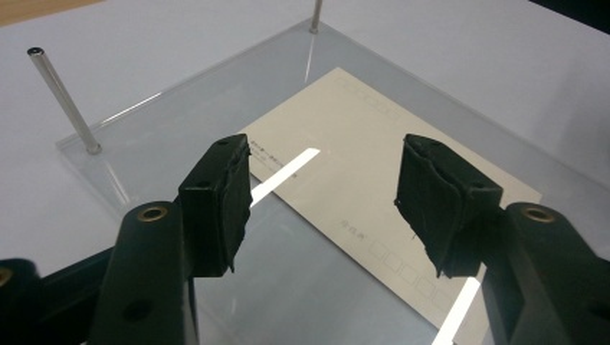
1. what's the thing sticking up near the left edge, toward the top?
a thin metal post
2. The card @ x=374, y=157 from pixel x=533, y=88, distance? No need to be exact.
21 cm.
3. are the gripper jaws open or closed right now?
The jaws are open, with a clear gap between them.
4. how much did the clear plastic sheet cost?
can't tell from the photo
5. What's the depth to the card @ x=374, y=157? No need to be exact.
22 cm.
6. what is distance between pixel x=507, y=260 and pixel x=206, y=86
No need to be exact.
22 cm.
